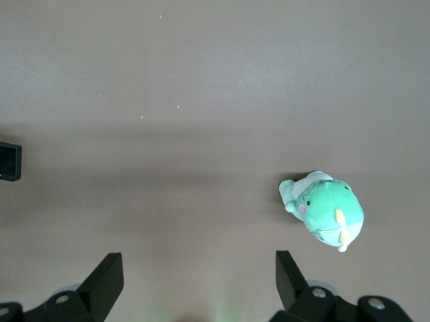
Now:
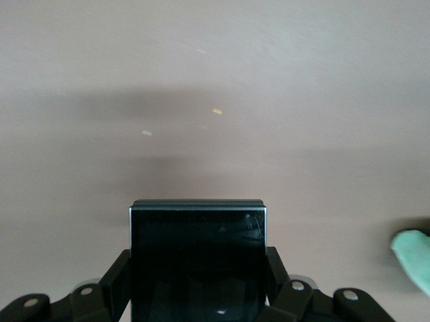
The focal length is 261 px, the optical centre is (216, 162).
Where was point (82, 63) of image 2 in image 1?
[111, 80]
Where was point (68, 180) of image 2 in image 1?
[97, 141]
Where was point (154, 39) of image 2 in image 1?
[147, 70]
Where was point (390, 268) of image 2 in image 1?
[280, 205]
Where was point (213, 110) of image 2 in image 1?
[175, 106]
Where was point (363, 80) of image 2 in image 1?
[252, 93]
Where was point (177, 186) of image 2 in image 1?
[156, 147]
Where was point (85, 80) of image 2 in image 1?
[112, 89]
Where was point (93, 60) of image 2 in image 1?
[117, 79]
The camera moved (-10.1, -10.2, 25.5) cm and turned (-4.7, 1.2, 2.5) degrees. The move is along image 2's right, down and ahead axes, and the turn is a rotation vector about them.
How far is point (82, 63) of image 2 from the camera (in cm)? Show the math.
Same point in image 1: (111, 80)
Lens distortion: small
Corrected for the turn = (111, 80) rotated by (4.7, -1.2, -2.5) degrees = (97, 60)
Shift in x = 97 - 82 = 15 px
Pixels from centre = 97 - 216 = -119 px
Depth = (focal length × move right - pixels from centre × move ahead) / shift = (261 × (-10.1) - (-119) × 25.5) / 15 = (-2636.1 - (-3034.5)) / 15 = 398.4 / 15 = 26.6 cm
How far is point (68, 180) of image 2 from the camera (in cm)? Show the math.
Same point in image 1: (97, 141)
Lens distortion: small
Corrected for the turn = (97, 141) rotated by (4.7, -1.2, -2.5) degrees = (88, 124)
Shift in y = 124 - 180 = -56 px
Pixels from centre = 124 - 162 = -38 px
Depth = (focal length × move down - pixels from centre × move ahead) / shift = (261 × (-10.2) - (-38) × 25.5) / (-56) = (-2662.2 - (-969)) / (-56) = -1693.2 / (-56) = 30.2 cm
